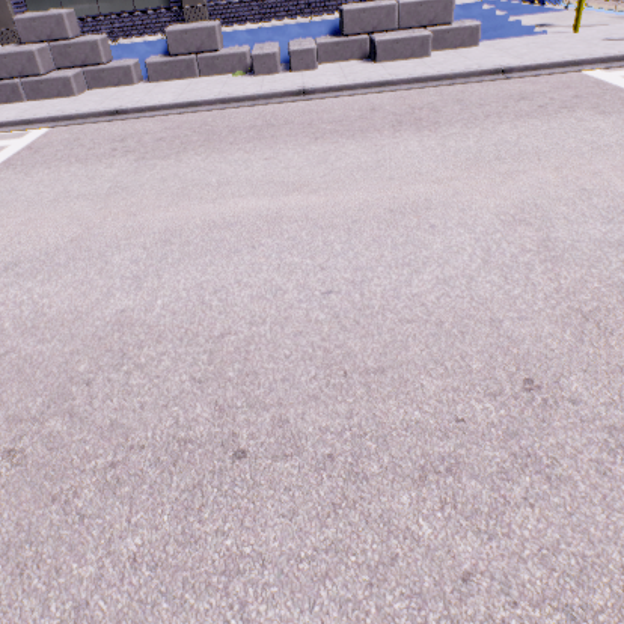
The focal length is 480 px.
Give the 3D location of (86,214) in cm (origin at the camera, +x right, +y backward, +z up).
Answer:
(-425, -862, 184)

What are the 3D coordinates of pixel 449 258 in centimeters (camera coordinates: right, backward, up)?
(184, -661, 76)

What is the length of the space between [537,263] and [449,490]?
358 centimetres

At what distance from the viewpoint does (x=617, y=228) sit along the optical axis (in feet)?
22.7

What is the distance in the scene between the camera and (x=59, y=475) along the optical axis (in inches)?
170

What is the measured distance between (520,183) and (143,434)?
282 inches

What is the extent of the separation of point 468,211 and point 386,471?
15.8 ft

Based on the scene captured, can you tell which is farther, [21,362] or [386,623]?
[21,362]

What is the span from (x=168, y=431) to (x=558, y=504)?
3.24 metres

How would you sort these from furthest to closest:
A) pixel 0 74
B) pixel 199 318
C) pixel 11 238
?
1. pixel 0 74
2. pixel 11 238
3. pixel 199 318

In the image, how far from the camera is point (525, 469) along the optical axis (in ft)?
13.6

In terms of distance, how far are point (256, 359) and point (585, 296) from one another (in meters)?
3.82

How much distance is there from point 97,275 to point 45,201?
3743 mm

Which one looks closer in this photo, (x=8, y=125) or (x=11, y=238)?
(x=11, y=238)

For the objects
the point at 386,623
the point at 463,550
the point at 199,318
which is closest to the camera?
the point at 386,623

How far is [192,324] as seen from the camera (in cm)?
585

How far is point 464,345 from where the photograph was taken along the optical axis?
208 inches

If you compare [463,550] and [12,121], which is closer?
[463,550]

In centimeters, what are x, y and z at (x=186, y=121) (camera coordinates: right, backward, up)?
(-370, -1331, 562)

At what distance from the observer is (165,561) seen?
3719mm

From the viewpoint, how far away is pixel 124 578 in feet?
11.9

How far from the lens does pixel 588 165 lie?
28.4 ft

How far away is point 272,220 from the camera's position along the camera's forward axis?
7.87m
